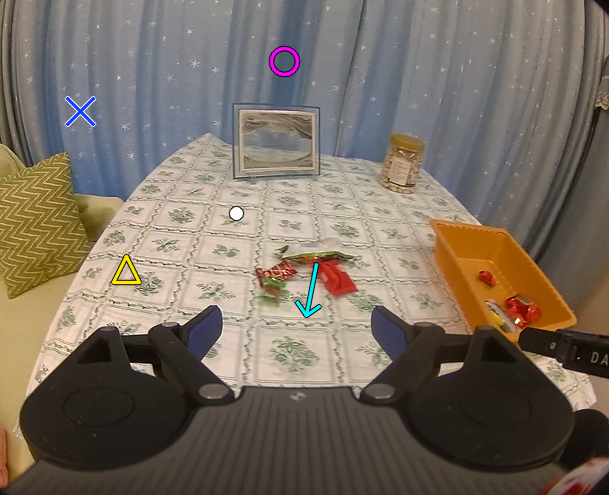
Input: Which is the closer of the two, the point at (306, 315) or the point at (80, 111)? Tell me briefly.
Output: The point at (306, 315) is closest.
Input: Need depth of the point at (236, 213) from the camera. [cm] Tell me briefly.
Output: Around 52.0 centimeters.
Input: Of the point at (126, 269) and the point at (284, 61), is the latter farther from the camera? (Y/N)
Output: Y.
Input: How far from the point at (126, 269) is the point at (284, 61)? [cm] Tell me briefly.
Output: roughly 77.5 centimeters
